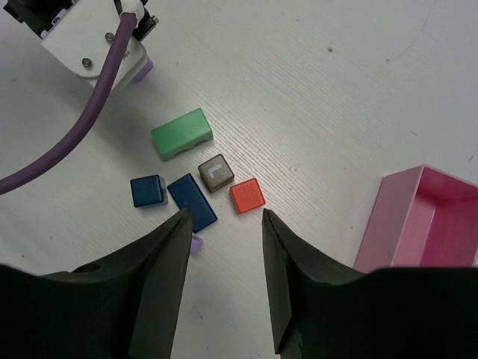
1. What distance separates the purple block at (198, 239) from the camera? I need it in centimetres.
around 30.2 cm
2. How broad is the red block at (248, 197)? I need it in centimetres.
around 3.0 cm
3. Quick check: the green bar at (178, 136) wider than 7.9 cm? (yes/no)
no
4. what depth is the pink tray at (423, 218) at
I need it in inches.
around 13.2 in
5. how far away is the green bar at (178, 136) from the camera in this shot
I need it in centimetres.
around 30.7 cm
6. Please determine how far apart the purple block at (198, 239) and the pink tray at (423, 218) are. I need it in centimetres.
around 25.9 cm
